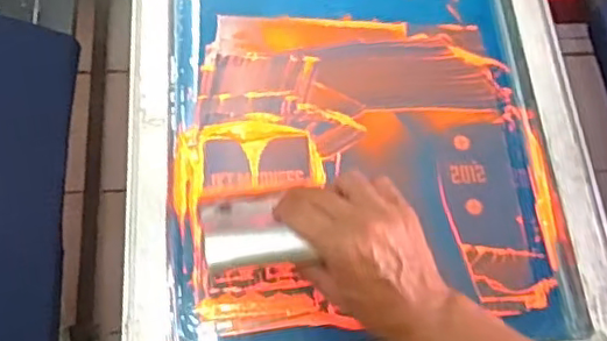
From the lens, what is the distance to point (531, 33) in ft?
2.230

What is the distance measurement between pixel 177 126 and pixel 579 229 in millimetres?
369

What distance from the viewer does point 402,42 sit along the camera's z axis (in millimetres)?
696

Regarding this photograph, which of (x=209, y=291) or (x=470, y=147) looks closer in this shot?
(x=209, y=291)

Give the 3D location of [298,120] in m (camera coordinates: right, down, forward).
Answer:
(-0.006, -0.050, 0.653)

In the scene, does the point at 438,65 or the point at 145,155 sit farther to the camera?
the point at 438,65

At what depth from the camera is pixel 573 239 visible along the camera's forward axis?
62.1cm

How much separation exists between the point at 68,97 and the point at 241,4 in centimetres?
20.1

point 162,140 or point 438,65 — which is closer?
point 162,140

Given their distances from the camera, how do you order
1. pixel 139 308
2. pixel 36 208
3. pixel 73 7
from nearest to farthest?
pixel 139 308 < pixel 36 208 < pixel 73 7

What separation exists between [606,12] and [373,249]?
0.434 m

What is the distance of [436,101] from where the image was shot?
68.9 cm

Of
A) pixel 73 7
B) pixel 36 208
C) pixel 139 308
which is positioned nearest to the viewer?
pixel 139 308

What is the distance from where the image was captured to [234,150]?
2.094ft

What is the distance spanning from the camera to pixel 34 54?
2.149ft

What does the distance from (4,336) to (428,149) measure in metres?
0.421

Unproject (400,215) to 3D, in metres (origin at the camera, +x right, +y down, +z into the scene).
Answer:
(0.067, 0.031, 0.496)

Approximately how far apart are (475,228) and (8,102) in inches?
17.91

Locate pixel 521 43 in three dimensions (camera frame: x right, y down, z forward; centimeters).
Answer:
(21.1, -12.7, 68.3)

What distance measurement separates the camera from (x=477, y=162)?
65.8 centimetres

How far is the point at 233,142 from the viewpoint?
2.102 ft

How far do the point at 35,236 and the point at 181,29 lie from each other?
24.5 cm

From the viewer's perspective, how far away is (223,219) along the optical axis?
54.1 cm
